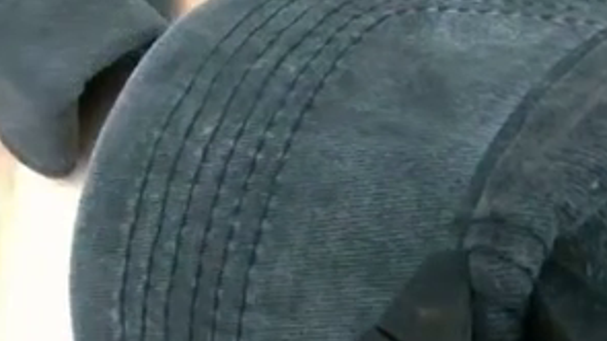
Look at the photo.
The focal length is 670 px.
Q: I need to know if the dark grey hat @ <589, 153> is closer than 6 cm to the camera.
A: nope
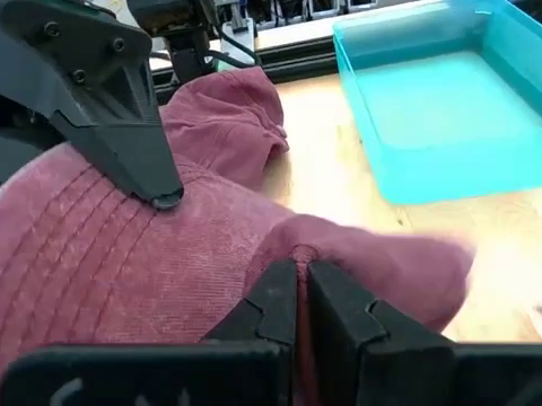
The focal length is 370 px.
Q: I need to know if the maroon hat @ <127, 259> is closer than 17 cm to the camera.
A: yep
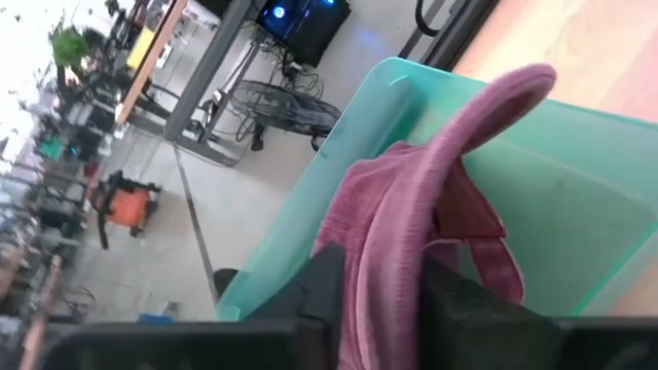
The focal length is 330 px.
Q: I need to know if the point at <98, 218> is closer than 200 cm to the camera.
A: nope
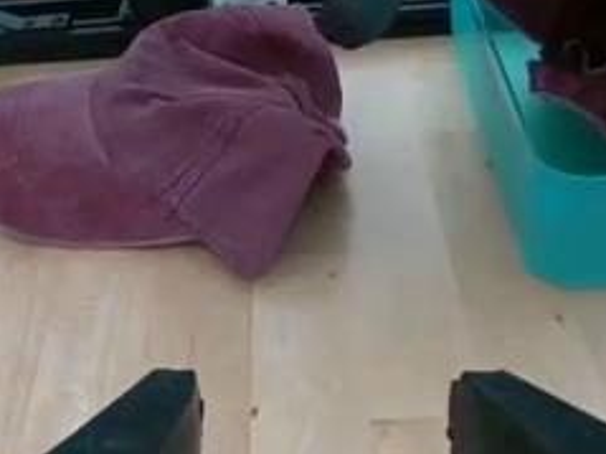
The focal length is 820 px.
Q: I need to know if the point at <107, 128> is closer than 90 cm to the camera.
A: yep
